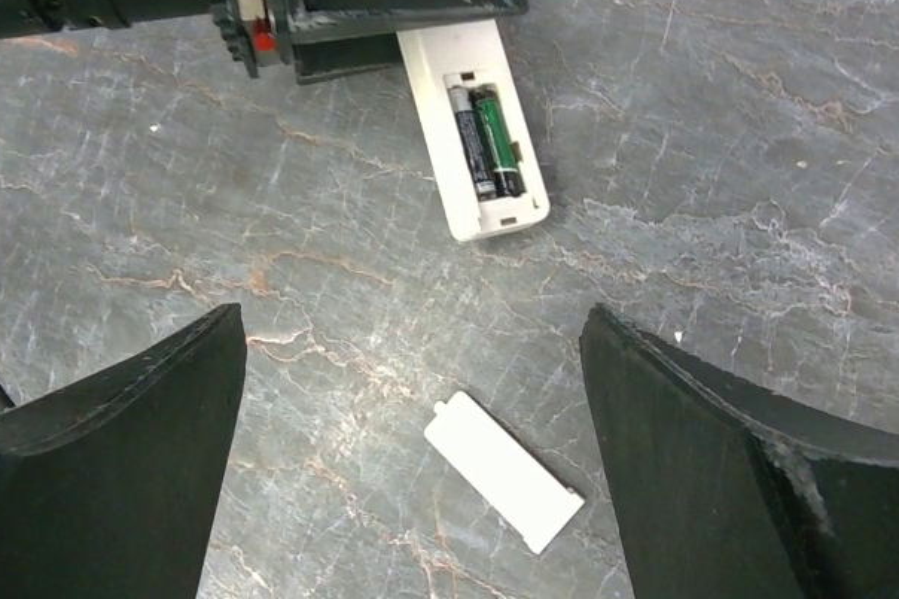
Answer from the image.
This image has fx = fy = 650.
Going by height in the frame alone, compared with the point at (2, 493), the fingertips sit higher.
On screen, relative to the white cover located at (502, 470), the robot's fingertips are higher.
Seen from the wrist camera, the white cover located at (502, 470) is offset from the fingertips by 33 mm right.
